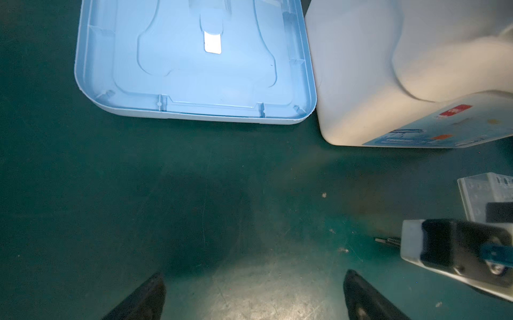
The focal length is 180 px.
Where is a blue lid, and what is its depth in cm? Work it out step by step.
Pixel: (182, 59)
Endpoints: (75, 62), (310, 62)
Size in the image = 310 - 75 = 235 px
Actual size ≈ 24.2 cm
Depth = focal length · actual size / size in the image = 180 · 24.2 / 235 = 18.5 cm
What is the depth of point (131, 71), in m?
0.176
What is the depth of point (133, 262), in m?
0.146
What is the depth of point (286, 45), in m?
0.233
